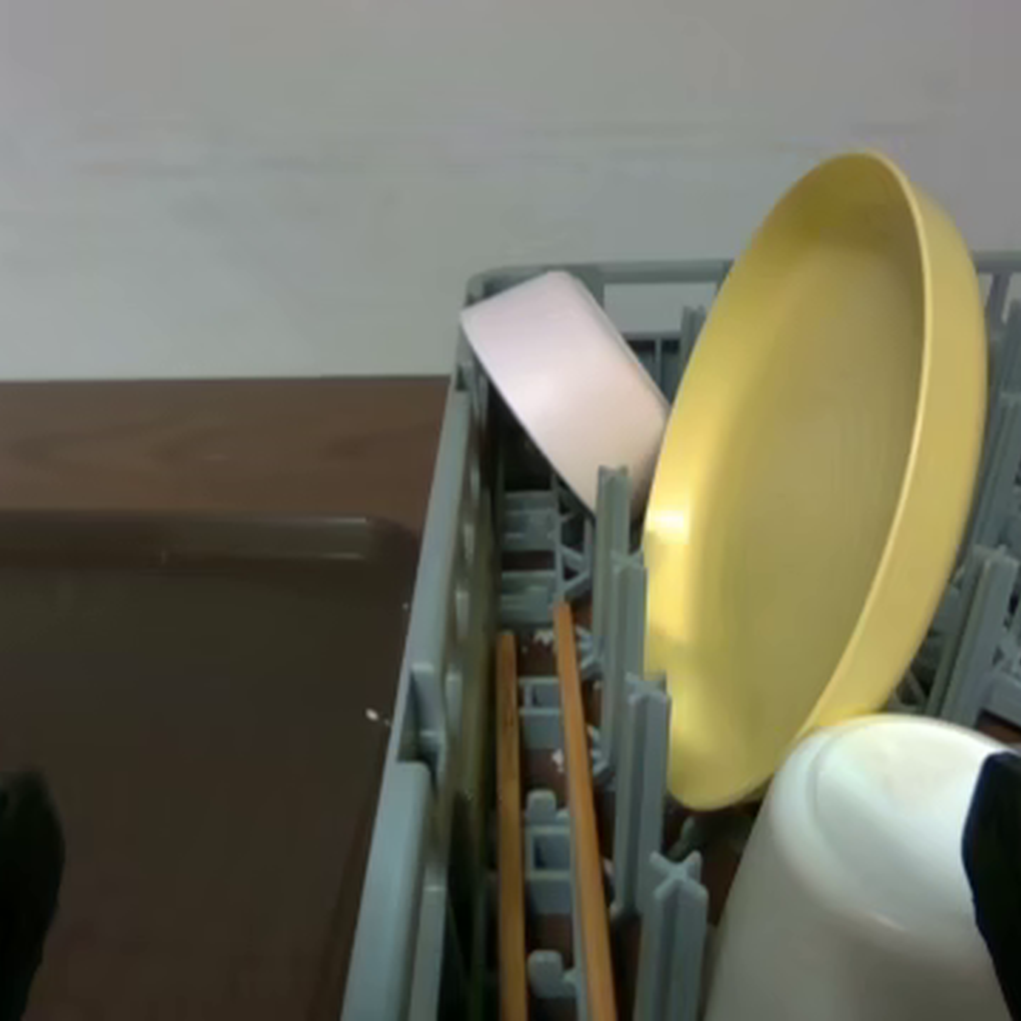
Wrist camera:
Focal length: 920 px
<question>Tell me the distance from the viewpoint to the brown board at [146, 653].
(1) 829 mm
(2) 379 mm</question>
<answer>2</answer>
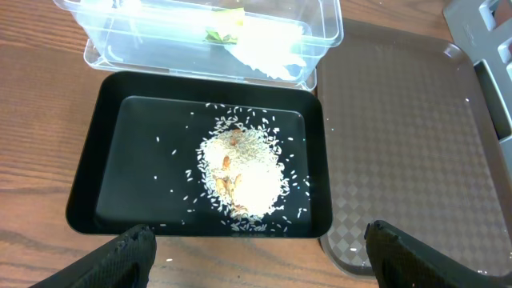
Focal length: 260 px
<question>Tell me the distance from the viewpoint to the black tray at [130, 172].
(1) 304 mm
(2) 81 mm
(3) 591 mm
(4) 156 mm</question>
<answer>1</answer>
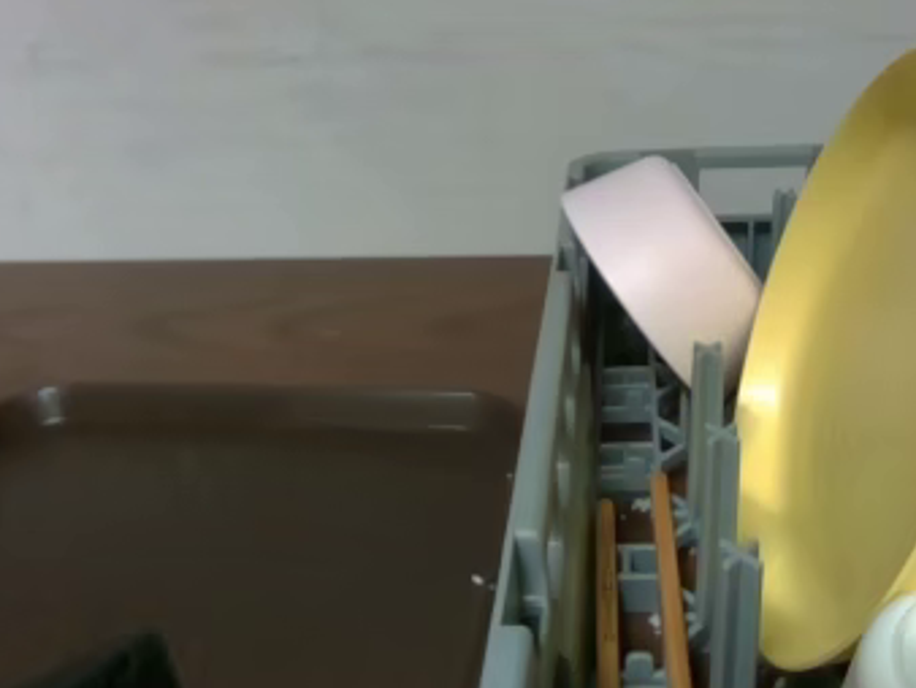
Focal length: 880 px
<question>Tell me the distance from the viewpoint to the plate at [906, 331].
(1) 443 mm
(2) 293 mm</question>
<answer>2</answer>
